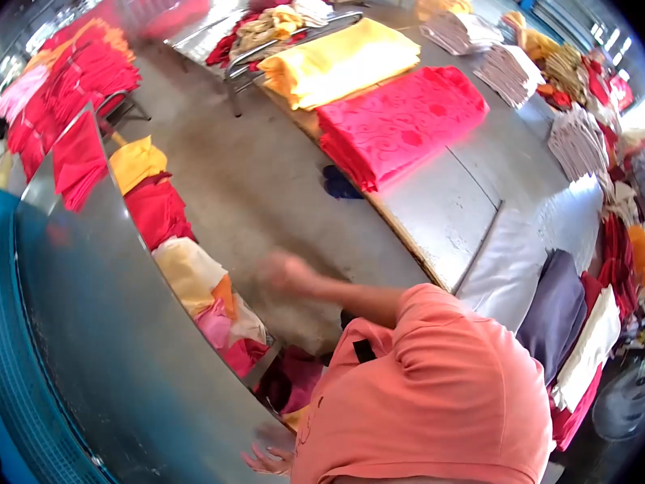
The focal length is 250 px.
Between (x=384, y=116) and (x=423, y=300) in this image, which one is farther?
(x=384, y=116)

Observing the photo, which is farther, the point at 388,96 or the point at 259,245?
the point at 259,245

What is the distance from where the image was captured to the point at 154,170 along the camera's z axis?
112.5 cm

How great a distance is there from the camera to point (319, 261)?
4.436 feet

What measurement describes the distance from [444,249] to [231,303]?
0.914 meters

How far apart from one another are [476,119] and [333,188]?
0.885 meters

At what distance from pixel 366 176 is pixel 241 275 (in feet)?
3.180

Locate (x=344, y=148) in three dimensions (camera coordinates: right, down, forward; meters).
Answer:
(0.065, -0.268, 0.681)

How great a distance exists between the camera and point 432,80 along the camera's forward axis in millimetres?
775

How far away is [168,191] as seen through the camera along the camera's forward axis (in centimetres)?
113.0

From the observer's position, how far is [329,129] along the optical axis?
70.1cm

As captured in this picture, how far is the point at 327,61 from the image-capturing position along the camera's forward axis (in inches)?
25.84

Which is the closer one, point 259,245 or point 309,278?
point 309,278

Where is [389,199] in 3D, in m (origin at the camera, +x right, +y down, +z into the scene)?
(0.191, -0.120, 0.687)

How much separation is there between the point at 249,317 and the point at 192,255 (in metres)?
0.390

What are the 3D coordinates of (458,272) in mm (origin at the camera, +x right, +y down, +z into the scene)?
(413, 89, 671)

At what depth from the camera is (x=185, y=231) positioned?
1086 millimetres

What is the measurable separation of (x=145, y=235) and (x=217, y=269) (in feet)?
1.298

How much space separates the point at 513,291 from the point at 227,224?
1457 millimetres

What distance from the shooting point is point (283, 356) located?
1089mm

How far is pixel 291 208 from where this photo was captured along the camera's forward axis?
54.95 inches

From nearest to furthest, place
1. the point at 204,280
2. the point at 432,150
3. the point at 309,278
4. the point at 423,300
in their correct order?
the point at 423,300
the point at 309,278
the point at 432,150
the point at 204,280

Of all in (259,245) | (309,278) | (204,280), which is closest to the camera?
(309,278)
